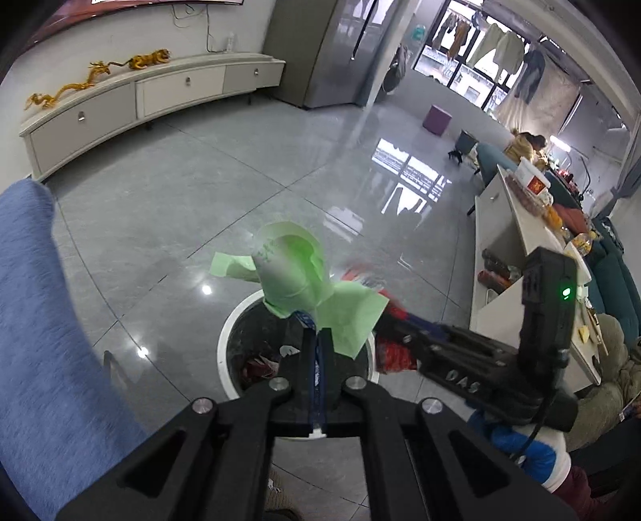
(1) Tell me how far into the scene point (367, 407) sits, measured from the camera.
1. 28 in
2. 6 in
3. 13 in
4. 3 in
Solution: 4. 3 in
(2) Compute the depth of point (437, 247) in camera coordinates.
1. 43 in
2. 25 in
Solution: 1. 43 in
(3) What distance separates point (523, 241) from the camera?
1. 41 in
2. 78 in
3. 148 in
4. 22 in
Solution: 4. 22 in
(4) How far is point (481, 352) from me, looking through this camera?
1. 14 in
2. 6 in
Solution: 2. 6 in
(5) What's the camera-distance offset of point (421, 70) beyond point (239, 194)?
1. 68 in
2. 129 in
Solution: 1. 68 in
